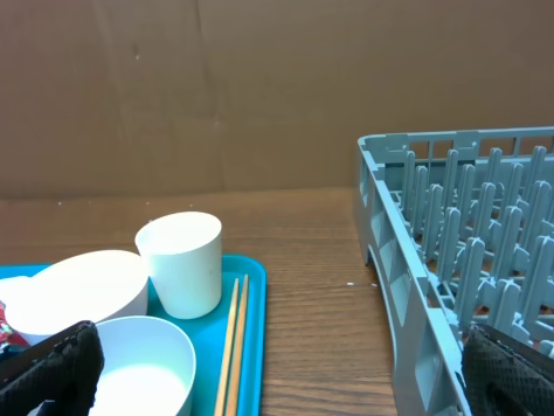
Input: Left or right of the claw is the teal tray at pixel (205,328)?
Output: left
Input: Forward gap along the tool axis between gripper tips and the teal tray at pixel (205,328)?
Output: ~7.9 inches
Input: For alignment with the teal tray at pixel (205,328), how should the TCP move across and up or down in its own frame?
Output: left 2.8 inches; down 7.2 inches
